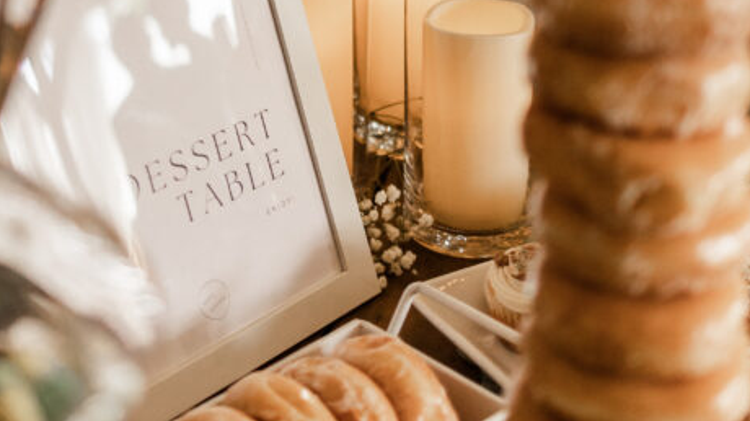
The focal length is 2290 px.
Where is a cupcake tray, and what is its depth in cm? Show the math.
Location: (465, 320)
Opposite edges: (411, 284), (517, 369)
Size in the image = sqrt((517 - 411)^2 + (369 - 284)^2) = 136 px
Physical size ≈ 6.9 cm
Distance = focal length * physical size / size in the image = 2290 * 6.9 / 136 = 116.2 cm
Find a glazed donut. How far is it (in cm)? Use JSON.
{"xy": [641, 172], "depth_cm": 84.6}
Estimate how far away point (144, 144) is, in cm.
110.9
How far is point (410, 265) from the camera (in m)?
1.22
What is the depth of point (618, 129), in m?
0.85
